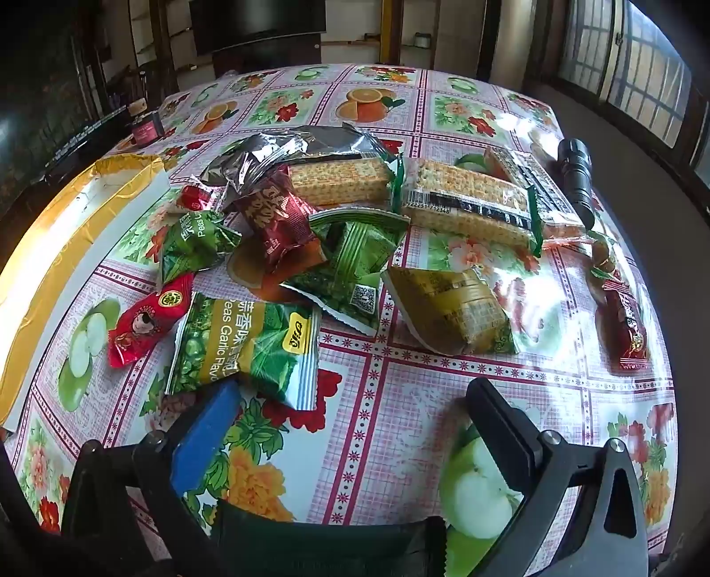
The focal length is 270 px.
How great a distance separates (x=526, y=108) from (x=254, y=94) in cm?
42.9

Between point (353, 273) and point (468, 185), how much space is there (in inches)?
4.27

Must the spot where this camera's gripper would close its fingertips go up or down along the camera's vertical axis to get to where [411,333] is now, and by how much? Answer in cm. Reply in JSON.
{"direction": "up", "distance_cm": 2.1}

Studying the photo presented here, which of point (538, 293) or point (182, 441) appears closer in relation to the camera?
point (182, 441)

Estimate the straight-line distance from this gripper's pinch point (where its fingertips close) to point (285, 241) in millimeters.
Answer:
76

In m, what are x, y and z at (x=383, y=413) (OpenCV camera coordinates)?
(0.013, 0.047, 0.107)

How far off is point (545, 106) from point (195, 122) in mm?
597

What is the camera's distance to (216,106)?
0.333 m

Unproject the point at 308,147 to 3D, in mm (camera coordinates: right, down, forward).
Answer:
(-35, -122, 192)

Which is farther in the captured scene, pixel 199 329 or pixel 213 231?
pixel 213 231

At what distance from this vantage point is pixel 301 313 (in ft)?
0.407

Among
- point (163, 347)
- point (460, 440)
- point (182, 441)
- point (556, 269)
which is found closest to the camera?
point (182, 441)

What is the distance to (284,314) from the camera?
0.389 ft

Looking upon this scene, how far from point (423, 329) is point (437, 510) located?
3.08 inches

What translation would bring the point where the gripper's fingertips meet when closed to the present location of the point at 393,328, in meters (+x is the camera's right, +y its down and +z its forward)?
(0.019, -0.023, 0.001)

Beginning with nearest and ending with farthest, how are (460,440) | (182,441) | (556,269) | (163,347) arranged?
(182,441) → (460,440) → (163,347) → (556,269)

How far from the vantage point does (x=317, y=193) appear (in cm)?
17.4

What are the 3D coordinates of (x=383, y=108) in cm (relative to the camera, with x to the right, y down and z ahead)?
(3.8, -22.7, 26.6)

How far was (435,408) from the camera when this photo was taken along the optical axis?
0.107 m

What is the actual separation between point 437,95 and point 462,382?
356 millimetres

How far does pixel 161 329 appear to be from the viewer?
0.387 feet

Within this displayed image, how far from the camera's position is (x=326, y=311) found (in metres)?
0.127

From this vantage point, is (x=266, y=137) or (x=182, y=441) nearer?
(x=182, y=441)

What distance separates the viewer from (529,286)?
0.475 feet

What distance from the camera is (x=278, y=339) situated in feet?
0.365

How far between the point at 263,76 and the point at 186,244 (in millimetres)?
449

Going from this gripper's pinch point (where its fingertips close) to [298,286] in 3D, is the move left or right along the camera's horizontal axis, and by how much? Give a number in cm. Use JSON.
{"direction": "left", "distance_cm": 2.7}
